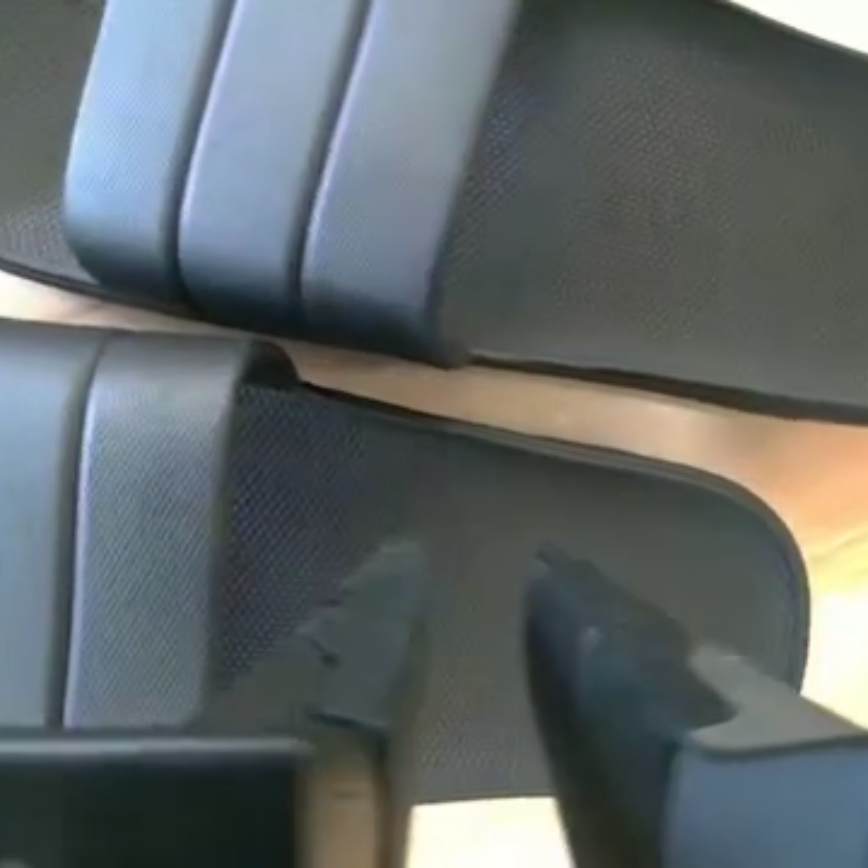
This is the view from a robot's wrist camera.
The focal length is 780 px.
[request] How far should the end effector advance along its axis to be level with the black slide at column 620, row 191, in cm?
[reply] roughly 8.3 centimeters
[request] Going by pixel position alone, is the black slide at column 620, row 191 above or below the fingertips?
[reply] above
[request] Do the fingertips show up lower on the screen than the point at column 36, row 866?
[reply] no
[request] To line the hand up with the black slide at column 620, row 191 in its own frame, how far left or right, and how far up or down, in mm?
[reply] right 35 millimeters; up 48 millimeters
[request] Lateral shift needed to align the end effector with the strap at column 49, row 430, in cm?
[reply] left 7.2 centimeters
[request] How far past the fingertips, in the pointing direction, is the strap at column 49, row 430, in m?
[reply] roughly 0.027 meters
